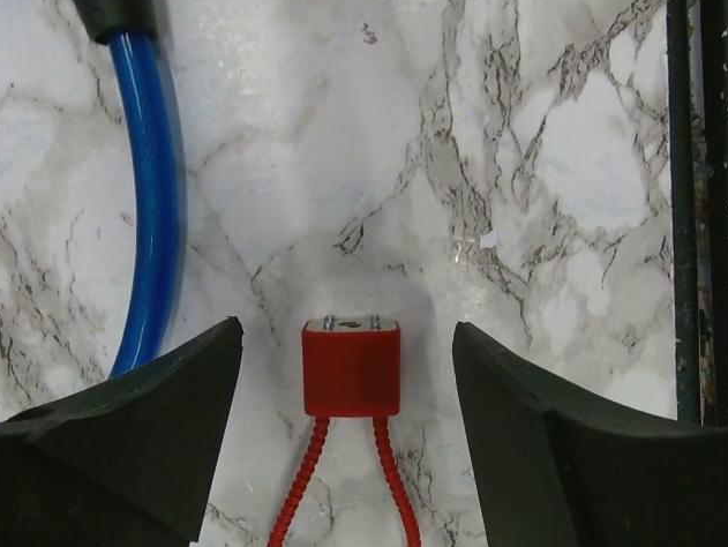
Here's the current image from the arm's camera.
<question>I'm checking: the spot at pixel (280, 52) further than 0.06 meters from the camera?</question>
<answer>Yes.</answer>
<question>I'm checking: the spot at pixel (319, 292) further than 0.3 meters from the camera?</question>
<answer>No.</answer>
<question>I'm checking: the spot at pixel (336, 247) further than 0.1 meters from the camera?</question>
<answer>Yes.</answer>
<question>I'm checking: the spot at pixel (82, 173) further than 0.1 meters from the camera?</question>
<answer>Yes.</answer>
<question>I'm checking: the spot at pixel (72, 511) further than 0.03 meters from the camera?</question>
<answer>Yes.</answer>
